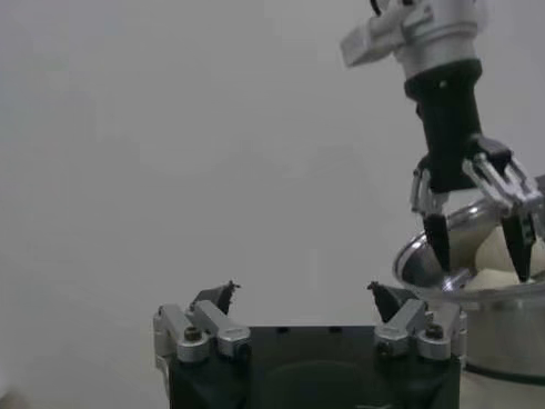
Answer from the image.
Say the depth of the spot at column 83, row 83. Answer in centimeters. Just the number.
59.6
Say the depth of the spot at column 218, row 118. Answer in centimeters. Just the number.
59.6
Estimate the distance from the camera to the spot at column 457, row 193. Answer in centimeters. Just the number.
60.0
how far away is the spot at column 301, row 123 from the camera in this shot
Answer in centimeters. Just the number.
59.5
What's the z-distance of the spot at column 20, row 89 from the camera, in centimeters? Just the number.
59.7
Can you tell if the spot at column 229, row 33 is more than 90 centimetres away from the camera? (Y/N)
N
